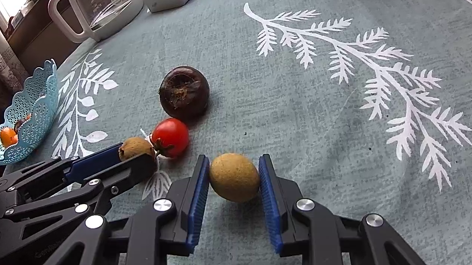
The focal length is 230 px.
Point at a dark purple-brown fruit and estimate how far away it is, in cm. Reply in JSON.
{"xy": [184, 88], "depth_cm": 17.6}
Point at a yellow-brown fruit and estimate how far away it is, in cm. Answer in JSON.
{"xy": [235, 177], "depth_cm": 10.9}
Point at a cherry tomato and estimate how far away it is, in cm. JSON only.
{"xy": [170, 140], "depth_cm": 15.1}
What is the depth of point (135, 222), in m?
0.065
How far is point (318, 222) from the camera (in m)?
0.066
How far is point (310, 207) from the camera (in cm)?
7.4
